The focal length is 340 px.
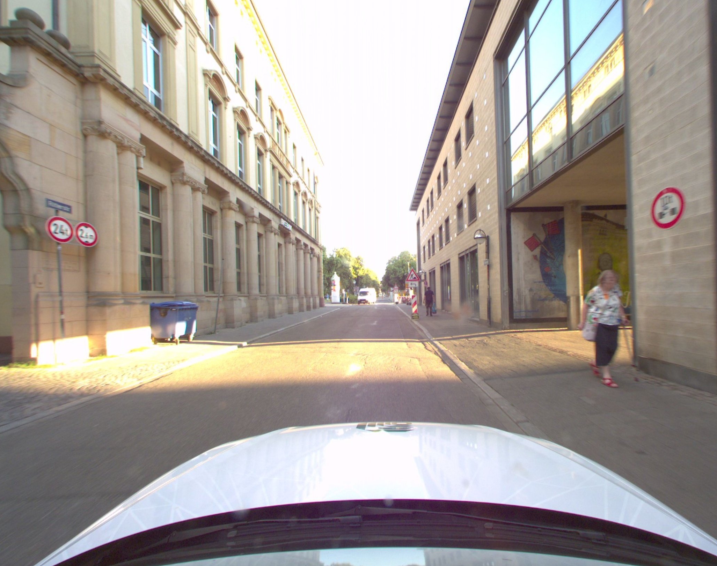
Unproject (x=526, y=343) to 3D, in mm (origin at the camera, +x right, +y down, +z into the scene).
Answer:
(4415, 1574, 8589)

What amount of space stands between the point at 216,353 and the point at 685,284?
10.4 meters

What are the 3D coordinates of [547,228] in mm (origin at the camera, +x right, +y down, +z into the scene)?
(6588, -1869, 11480)

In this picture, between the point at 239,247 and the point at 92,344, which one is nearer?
the point at 92,344

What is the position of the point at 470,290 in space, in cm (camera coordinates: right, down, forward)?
(537, 39, 1577)

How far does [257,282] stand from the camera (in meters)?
19.8

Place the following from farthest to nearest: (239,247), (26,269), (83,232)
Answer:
(239,247), (83,232), (26,269)

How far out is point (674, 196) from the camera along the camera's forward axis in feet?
14.6

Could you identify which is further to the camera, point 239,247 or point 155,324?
point 239,247

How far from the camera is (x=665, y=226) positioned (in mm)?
4605

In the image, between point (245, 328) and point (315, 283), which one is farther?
point (315, 283)

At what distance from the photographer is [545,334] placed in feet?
32.7

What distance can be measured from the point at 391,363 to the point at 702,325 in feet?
17.1

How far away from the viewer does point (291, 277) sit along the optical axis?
27.1 metres

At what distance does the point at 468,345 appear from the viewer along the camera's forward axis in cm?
923

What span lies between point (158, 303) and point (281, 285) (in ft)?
48.1

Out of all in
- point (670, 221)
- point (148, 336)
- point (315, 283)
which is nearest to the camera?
point (670, 221)

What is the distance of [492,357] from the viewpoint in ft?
24.3

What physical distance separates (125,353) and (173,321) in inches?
67.3

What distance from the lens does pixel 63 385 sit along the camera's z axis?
21.6 feet

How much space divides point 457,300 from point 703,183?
578 inches

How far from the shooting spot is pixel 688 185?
4292mm

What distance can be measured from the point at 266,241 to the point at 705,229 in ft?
70.1
